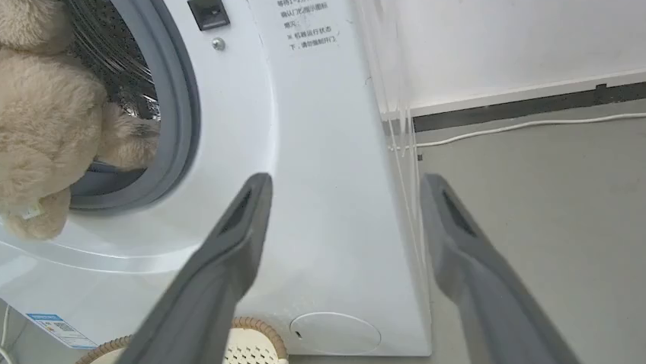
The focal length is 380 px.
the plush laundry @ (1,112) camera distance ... 11.0 in
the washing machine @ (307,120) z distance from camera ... 10.3 in
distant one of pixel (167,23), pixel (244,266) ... pixel (167,23)
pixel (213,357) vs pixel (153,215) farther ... pixel (153,215)
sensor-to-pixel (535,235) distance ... 23.2 in
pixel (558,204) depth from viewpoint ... 24.2 in
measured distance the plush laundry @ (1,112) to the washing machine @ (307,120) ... 9.1 in
